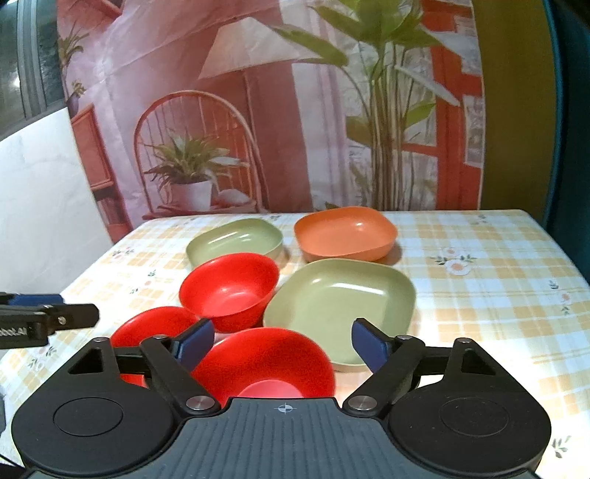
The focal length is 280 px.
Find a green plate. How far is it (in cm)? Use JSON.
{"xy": [250, 235], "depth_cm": 47.5}
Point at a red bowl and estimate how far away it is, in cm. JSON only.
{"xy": [230, 290], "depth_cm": 34.8}
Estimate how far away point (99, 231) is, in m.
1.021
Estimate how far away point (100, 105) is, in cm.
62.6
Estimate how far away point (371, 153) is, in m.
0.517
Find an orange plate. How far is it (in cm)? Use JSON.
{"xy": [351, 231], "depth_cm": 43.7}
